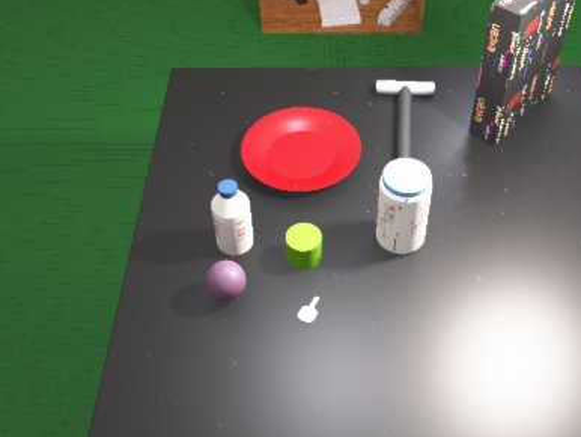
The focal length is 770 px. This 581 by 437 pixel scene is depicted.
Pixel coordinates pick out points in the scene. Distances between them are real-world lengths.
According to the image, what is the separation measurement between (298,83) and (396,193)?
19.08 inches

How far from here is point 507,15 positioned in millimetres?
1236

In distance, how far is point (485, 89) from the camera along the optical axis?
136.4 centimetres

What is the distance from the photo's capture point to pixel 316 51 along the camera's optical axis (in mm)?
2706

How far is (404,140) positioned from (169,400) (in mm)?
628

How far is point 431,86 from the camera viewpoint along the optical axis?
1.51 metres

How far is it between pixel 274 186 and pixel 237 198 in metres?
0.16

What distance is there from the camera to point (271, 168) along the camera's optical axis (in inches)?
55.62

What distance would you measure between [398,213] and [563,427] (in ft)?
1.24

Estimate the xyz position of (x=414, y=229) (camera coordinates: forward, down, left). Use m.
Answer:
(1.232, 0.017, -0.196)

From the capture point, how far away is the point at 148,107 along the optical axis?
2.55m

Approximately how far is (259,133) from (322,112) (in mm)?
130

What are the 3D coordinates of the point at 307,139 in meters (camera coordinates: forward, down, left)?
(1.459, -0.149, -0.033)

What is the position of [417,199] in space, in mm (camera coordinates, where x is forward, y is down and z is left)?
(1179, -29, -192)

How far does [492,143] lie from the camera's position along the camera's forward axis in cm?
143.2

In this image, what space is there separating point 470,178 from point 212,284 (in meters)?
0.51

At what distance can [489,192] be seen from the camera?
4.469 feet

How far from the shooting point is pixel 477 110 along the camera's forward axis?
140.7 centimetres
